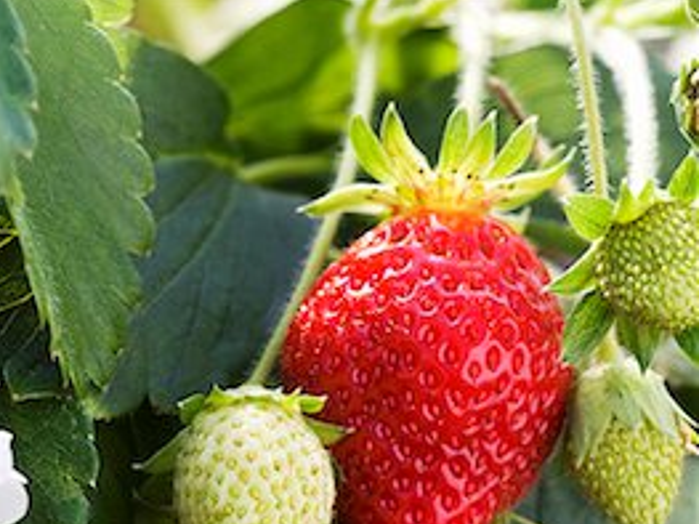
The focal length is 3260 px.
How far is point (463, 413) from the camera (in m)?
0.360
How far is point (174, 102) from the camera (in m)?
0.431
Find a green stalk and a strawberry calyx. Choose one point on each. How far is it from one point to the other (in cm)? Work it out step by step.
Green stalk: pixel (328, 222), depth ≈ 38.6 cm
Strawberry calyx: pixel (450, 174), depth ≈ 36.8 cm
Gap across the image ≈ 1.4 cm
Depth gap = 38.6 − 36.8 = 1.8 cm
Straight-line distance = √(gap across the image² + depth gap²) = √(1.4² + 1.8²) = 2.3 cm
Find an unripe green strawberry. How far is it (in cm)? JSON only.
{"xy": [253, 488], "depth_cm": 34.6}
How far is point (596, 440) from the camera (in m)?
0.368
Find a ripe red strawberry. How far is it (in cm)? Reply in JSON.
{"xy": [431, 373], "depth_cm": 35.9}
